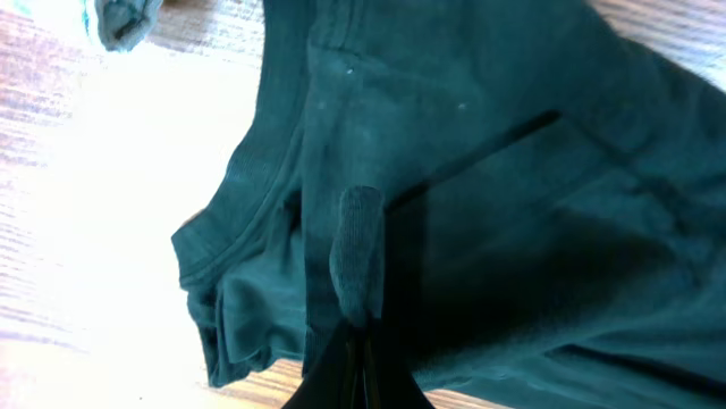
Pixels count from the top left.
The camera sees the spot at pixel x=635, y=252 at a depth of 154 mm.
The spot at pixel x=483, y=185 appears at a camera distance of 143 mm.
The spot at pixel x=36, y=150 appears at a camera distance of 151 mm.
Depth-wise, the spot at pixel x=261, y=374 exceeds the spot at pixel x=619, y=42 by 110 mm.
